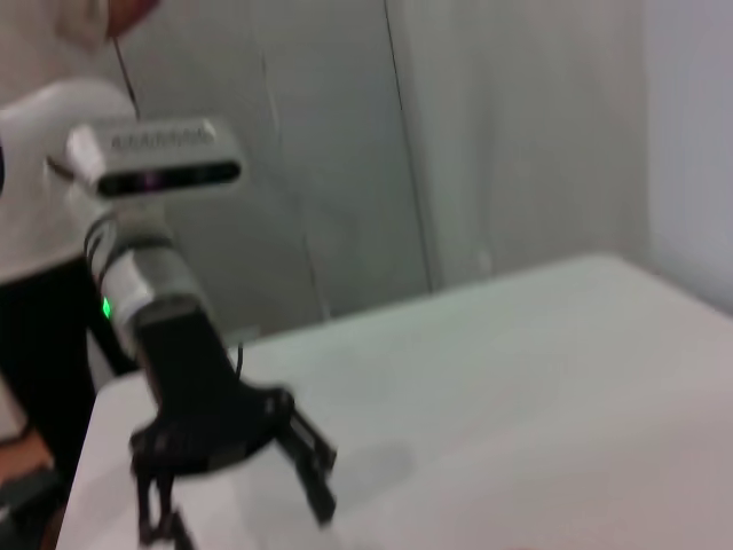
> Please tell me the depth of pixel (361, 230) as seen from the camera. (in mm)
Around 2082 mm.
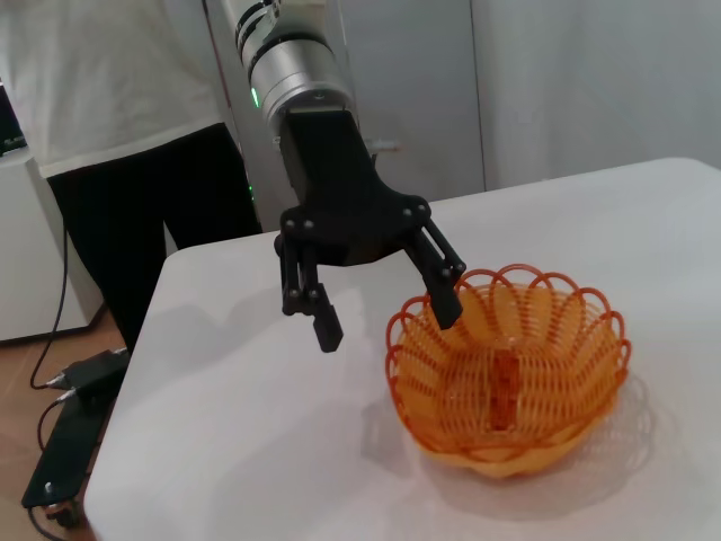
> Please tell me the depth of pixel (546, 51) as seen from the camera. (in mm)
Around 1434 mm.
